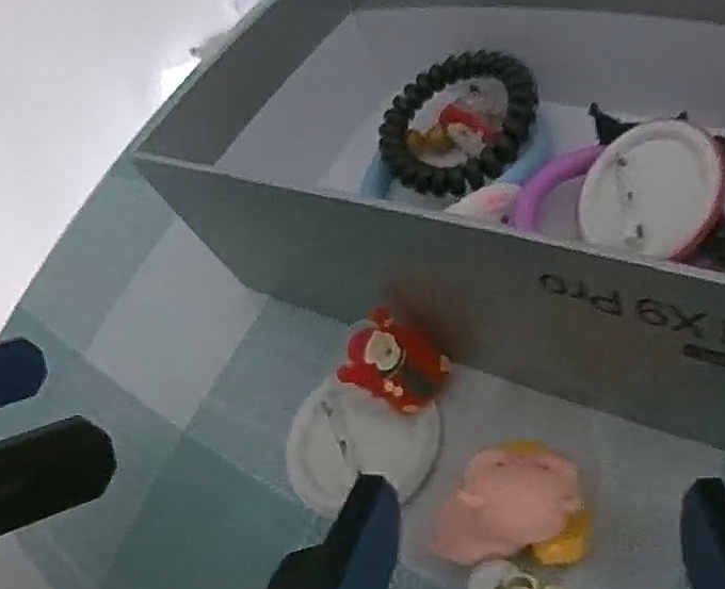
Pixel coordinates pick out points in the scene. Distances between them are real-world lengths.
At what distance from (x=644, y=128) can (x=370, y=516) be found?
114 mm

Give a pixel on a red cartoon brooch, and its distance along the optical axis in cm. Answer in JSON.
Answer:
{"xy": [396, 376], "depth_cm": 15.0}

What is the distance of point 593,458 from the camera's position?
0.435 ft

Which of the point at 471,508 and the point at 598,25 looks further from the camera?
the point at 598,25

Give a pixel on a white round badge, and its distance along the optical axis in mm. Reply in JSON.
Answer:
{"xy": [367, 451], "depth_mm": 159}

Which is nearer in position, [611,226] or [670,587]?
[670,587]

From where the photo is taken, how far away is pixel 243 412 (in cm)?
18.6

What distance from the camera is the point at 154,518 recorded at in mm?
181

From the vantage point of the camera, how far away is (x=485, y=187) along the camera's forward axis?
0.168m

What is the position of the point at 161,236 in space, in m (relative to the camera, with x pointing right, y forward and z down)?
(-0.082, 0.255, -0.023)

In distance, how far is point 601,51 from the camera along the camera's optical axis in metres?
0.168

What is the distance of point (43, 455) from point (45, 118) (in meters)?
0.974

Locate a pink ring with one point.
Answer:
[553, 190]

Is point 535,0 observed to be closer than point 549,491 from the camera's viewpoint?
No

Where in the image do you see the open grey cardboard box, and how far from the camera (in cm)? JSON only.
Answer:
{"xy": [527, 264], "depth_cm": 10.0}

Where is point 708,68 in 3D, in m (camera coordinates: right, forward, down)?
(0.088, 0.149, -0.062)

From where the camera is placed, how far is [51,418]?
22.9cm

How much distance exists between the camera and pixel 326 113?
0.222m

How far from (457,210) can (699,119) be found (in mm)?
74

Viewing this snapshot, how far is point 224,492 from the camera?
174mm

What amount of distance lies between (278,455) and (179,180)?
0.248ft
